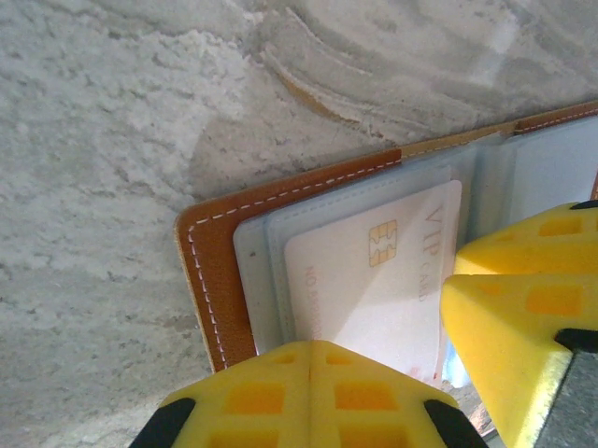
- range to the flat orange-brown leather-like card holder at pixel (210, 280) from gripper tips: 34 millimetres
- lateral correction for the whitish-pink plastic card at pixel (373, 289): right: 17 millimetres
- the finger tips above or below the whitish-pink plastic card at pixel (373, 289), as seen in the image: below
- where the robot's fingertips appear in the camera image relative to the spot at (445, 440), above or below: above
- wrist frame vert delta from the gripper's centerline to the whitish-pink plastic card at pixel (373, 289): up: 14 millimetres
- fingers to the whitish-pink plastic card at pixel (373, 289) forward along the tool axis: 12 millimetres
